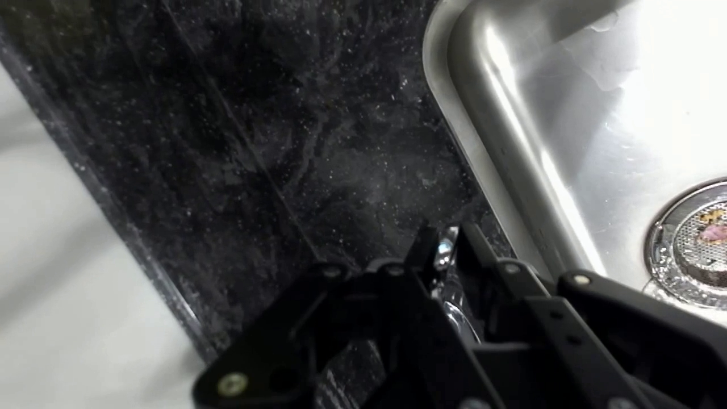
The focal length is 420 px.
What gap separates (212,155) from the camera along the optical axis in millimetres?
241

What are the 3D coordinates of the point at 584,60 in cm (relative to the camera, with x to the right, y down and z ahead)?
(16.2, -10.9, 31.1)

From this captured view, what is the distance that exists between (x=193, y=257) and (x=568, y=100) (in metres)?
0.286

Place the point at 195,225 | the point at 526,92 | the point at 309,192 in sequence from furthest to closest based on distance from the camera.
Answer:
the point at 526,92 → the point at 309,192 → the point at 195,225

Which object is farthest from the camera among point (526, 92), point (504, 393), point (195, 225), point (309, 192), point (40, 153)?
point (526, 92)

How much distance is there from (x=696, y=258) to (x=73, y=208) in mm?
435

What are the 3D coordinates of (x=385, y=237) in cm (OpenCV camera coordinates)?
(1.2, 2.0, 26.7)

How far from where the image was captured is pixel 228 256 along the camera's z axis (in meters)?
0.224

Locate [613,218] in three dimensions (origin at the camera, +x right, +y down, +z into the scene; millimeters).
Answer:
(204, 11, 344)

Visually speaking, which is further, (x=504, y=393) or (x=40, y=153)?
(x=40, y=153)

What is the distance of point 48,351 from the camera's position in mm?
149

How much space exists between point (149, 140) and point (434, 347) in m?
0.183

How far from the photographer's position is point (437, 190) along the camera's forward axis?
0.244m

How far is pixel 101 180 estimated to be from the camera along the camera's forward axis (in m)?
0.181

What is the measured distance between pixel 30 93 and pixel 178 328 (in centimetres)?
11.7

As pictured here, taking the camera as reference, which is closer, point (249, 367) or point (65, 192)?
point (249, 367)

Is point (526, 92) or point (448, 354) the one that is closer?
point (448, 354)

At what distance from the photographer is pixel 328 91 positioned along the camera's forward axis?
244 millimetres

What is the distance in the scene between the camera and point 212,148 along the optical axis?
243mm

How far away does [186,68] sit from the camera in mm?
249

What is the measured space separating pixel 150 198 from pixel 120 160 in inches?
0.84

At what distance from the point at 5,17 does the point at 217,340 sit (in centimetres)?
16.4

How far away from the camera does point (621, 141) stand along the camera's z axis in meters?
0.325
